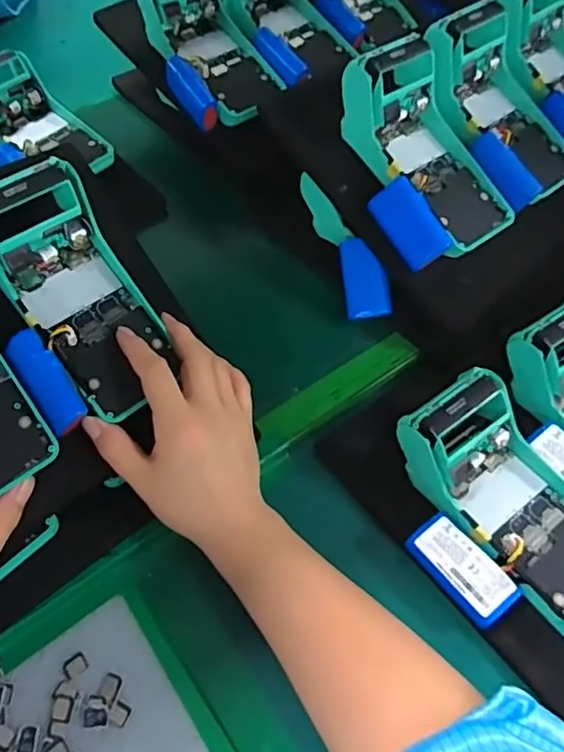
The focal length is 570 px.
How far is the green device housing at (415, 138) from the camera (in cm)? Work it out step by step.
Opposite edges: (362, 54), (462, 255)
Physical span: about 18.2 cm
Span in the image = sqrt((462 - 362)^2 + (255 - 54)^2) = 225 px
Depth = focal length * physical span / span in the image = 570 * 18.2 / 225 = 46.1 cm
